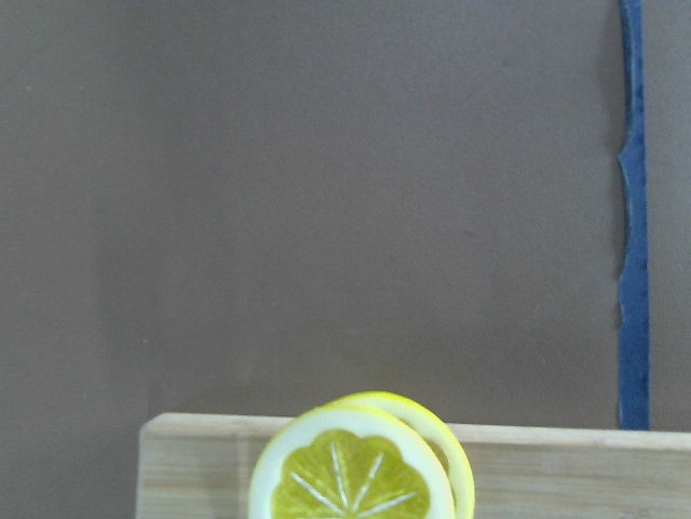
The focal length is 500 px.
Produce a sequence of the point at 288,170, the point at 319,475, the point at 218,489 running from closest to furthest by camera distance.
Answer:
the point at 319,475, the point at 218,489, the point at 288,170

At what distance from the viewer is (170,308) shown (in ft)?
0.594

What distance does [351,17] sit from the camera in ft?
0.602

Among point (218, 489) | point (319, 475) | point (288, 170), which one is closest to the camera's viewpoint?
point (319, 475)

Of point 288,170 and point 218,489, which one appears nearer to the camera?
point 218,489

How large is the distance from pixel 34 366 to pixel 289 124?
12.9 cm

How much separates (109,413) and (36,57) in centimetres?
13.7

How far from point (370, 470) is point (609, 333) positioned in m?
0.096

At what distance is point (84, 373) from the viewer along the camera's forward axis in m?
0.181

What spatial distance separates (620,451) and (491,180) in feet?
0.316

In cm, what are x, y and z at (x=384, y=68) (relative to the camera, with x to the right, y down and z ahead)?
(1.4, -6.9, 18.2)

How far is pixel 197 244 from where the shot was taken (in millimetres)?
182

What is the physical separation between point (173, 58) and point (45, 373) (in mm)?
125

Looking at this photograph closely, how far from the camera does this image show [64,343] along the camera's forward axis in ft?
0.599

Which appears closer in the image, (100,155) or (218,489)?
(218,489)

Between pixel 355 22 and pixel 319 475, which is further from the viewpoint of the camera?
pixel 355 22

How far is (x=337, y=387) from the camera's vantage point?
176mm

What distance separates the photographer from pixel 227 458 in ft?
0.524

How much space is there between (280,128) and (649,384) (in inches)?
6.17

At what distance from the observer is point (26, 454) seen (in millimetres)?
181

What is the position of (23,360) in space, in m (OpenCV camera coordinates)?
(-0.119, 0.038, 0.183)

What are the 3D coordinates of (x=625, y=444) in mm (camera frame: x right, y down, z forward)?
(87, 58, 155)

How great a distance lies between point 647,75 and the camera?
0.577 feet
